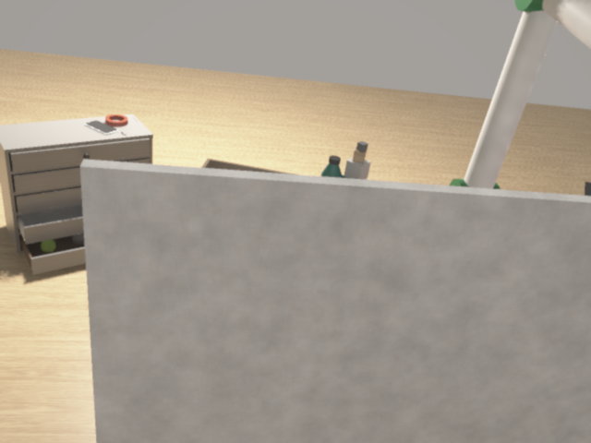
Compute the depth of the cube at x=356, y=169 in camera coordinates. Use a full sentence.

The cube at x=356, y=169 has a depth from the camera of 1.44 metres.

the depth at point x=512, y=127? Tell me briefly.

The image puts point x=512, y=127 at a depth of 1.25 metres.

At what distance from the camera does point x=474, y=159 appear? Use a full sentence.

From the viewpoint of this photo, point x=474, y=159 is 1.32 metres away.

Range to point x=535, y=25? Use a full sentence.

In this image, the depth of point x=535, y=25 is roughly 1.13 metres.

